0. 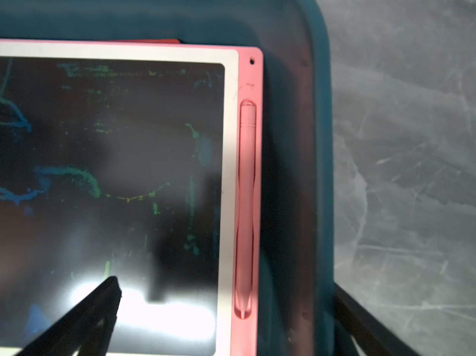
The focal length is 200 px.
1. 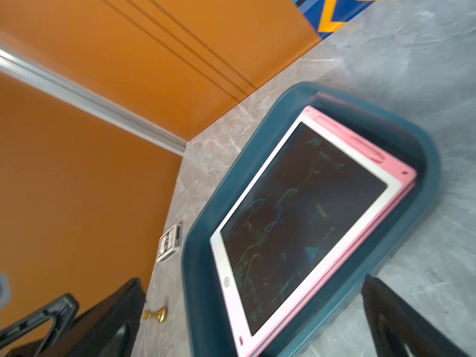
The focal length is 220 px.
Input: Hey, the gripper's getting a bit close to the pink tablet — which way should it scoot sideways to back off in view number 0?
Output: right
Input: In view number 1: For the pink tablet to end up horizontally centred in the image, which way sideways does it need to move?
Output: left
